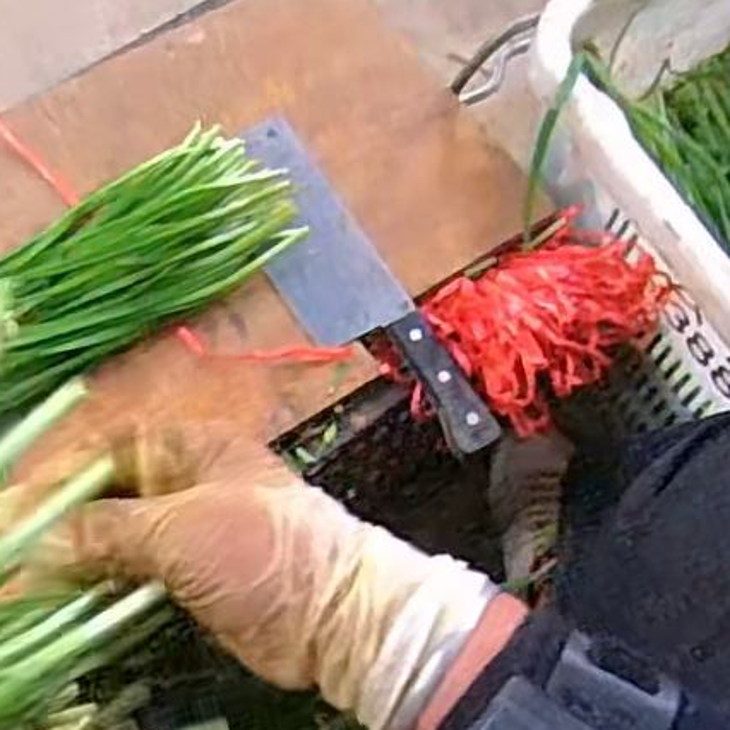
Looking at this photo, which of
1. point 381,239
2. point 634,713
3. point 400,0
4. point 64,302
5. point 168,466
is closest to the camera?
point 634,713

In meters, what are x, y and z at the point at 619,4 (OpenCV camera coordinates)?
(0.171, -0.243, 0.696)

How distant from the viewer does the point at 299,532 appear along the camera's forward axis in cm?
31.7

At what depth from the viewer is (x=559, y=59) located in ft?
2.180

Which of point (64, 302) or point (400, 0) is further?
point (400, 0)

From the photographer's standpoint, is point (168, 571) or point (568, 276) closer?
point (168, 571)

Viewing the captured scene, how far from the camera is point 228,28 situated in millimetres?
732

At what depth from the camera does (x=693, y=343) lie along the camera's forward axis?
2.215ft

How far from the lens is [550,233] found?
696 mm

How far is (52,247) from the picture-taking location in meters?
0.604

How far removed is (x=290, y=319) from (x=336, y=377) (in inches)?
1.96

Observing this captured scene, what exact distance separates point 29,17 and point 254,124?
548 mm

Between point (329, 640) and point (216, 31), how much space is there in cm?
53.8

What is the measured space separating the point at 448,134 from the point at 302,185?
0.109 metres

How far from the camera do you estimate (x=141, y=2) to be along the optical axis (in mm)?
1117

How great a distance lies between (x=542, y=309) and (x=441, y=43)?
529mm

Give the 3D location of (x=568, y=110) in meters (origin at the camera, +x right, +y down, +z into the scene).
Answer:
(0.130, -0.163, 0.658)

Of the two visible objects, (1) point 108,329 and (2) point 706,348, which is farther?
(2) point 706,348

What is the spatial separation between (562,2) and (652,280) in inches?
7.63

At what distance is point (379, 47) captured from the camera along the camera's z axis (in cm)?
72.6

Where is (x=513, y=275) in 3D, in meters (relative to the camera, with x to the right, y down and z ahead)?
(0.095, -0.058, 0.656)

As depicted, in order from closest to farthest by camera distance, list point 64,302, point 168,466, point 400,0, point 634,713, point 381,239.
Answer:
point 634,713 → point 168,466 → point 64,302 → point 381,239 → point 400,0

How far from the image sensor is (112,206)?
62.0 cm
